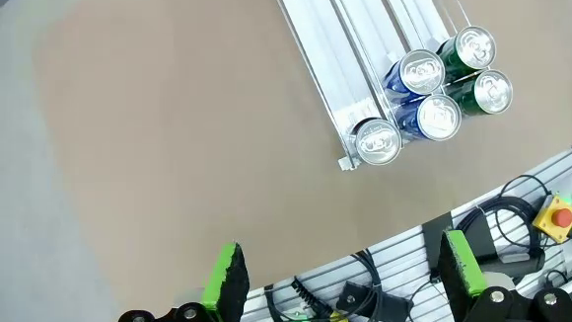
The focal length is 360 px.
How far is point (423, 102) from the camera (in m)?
0.378
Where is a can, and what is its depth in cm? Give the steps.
Position in the image: (435, 118)
Opposite edges: (428, 96), (428, 138)
Size in pixels = 138 - 96 = 42 px
Physical size ≈ 4.7 cm
Depth = focal length · physical size / size in pixels = 360 · 4.7 / 42 = 40.3 cm
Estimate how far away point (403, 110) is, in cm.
46.2
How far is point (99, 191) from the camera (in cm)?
54.4
